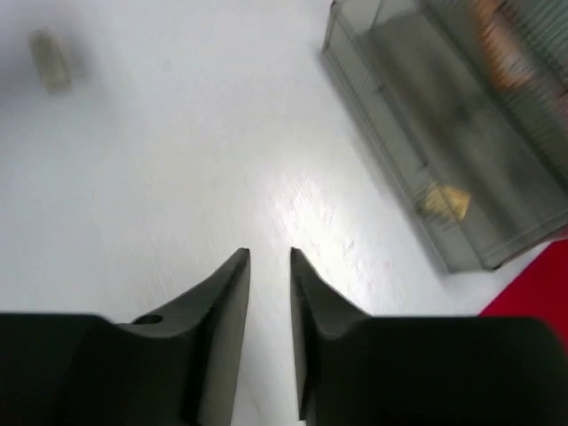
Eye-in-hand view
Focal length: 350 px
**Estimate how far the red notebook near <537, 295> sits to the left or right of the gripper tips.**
8.4 inches to the right

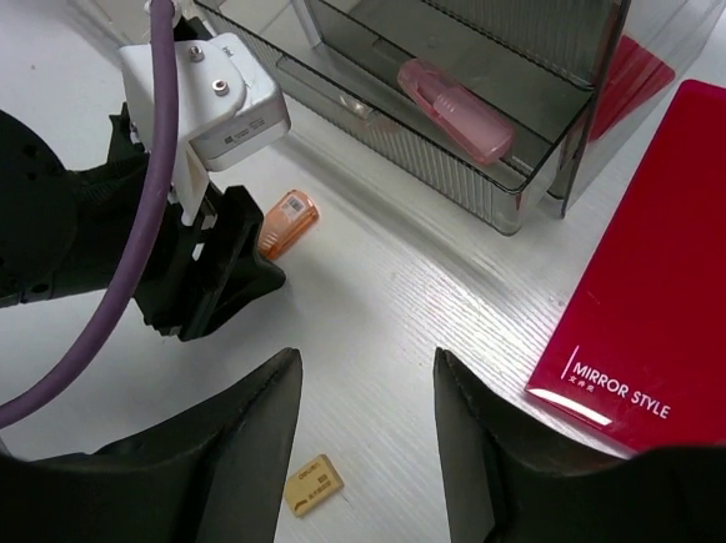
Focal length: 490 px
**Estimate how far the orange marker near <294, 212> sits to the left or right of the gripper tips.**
2.4 inches to the left

